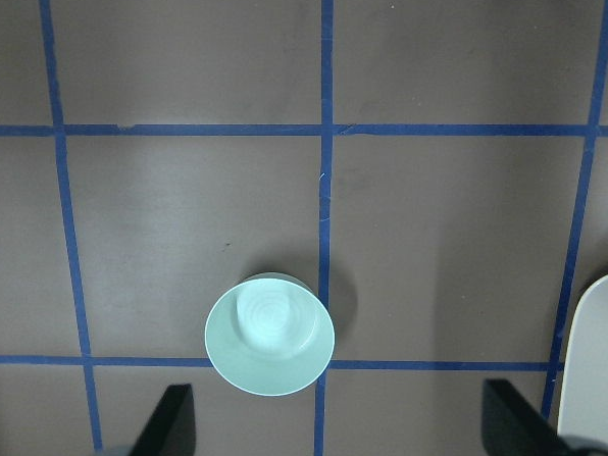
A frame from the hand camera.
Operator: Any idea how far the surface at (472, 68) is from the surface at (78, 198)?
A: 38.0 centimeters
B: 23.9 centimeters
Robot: A
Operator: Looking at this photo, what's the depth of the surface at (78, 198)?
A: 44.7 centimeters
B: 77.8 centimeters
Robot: A
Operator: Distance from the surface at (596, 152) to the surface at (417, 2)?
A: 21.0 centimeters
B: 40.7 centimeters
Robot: A
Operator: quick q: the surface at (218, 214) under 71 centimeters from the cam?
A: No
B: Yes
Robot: B
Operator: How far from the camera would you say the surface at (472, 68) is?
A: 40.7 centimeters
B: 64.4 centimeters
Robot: A
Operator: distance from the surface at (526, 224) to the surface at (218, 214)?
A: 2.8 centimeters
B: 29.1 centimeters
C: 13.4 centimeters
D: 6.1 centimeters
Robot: B
